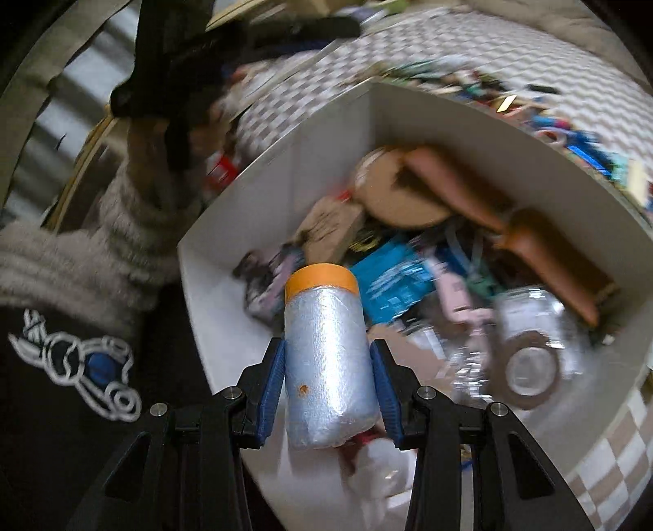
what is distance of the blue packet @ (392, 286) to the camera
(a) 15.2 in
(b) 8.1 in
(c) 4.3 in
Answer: b
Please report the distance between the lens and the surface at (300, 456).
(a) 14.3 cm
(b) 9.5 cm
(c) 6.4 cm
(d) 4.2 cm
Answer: a
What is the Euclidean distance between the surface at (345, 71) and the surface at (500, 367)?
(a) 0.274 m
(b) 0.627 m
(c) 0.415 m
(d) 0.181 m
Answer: b
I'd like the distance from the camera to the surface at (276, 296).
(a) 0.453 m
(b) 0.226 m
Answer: b
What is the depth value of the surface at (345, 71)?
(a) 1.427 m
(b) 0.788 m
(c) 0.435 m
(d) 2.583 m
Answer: c
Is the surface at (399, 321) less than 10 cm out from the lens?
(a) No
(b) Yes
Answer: a
